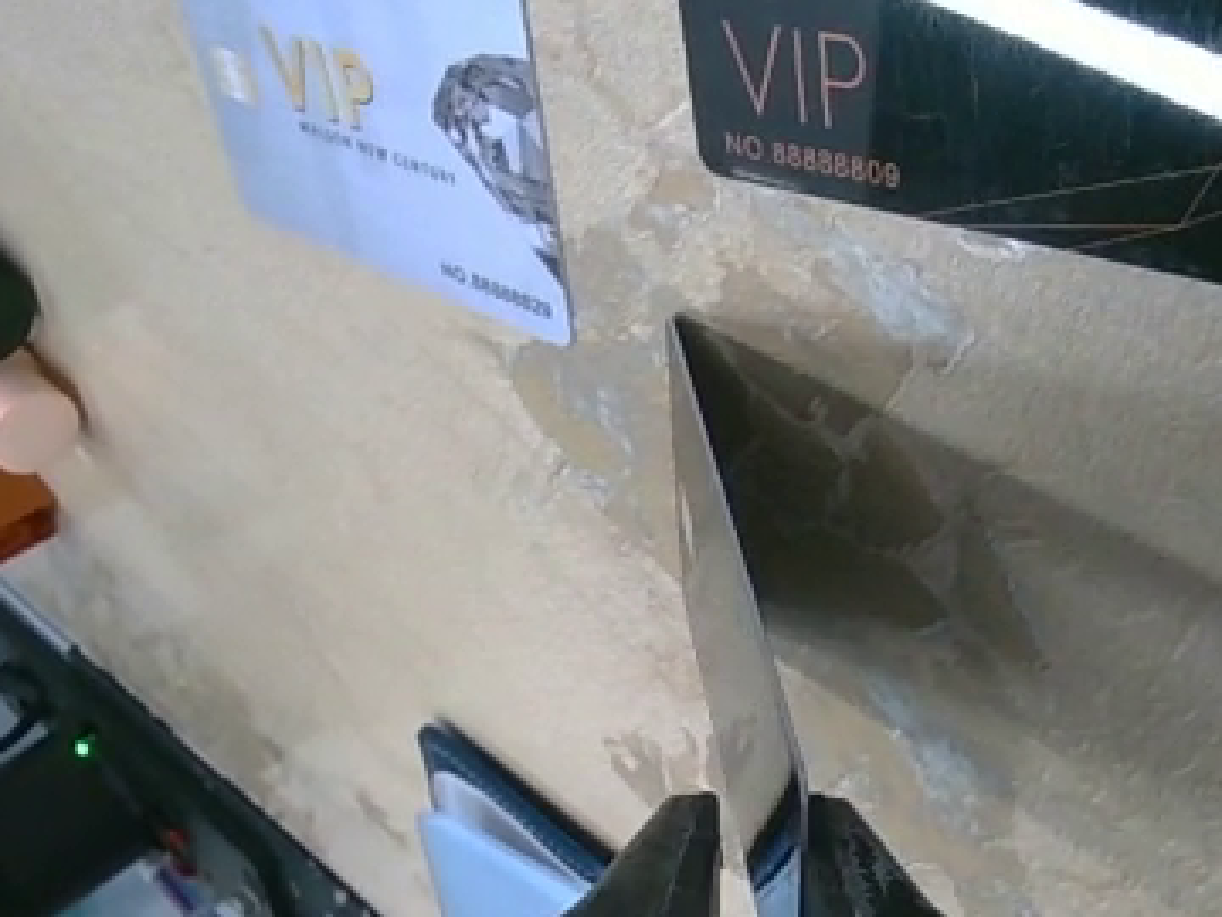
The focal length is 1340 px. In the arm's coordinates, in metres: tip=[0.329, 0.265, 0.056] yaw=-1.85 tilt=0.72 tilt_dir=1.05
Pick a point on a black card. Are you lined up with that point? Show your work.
Black card: at (1172, 45)
Going straight down, the gripper lands at: (975, 626)
Gap right in the image ≈ 0.014 m
Gap up in the image ≈ 0.076 m
Image right, in the arm's axes = (cos(yaw), sin(yaw)) = (cos(-1.85), sin(-1.85)) = (-0.276, -0.961)
Image up, in the arm's axes = (-sin(yaw), cos(yaw)) = (0.961, -0.276)
Move = gap right * image right + gap up * image up = 0.014 * (-0.276, -0.961) + 0.076 * (0.961, -0.276) = (0.069, -0.034) m
Goal = tip + move = (0.329, 0.265) + (0.069, -0.034) = (0.398, 0.231) m
Distance to move = sqrt(0.069^2 + (-0.034)^2) = 0.077 m
Lined up (within 0.02 m)? 0.077 >= 0.02, so no
